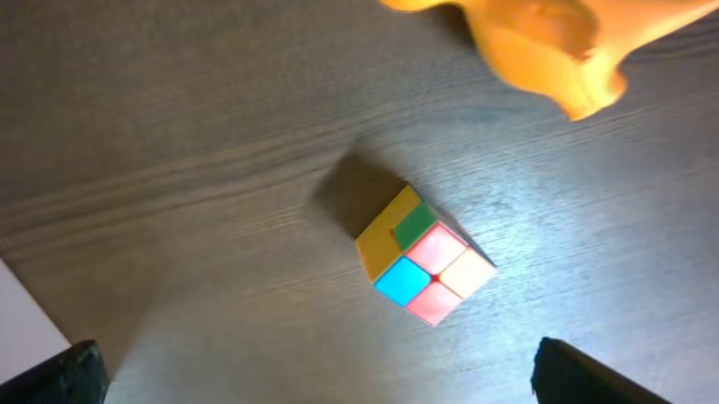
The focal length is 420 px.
How big is the sideways gap from the hand to the colour cube, and which way?
Right by 0.062 meters.
How big is the sideways gap from the hand to the orange toy, and which way?
Right by 0.091 meters.
Where is the orange toy vertically relative to where my hand is pointing, in the wrist camera image?
Up by 0.068 meters.
how far is the colour cube in front of gripper along the direction its pointing
0.115 meters.
how much further forward from the fingertips to the orange toy
0.094 meters.
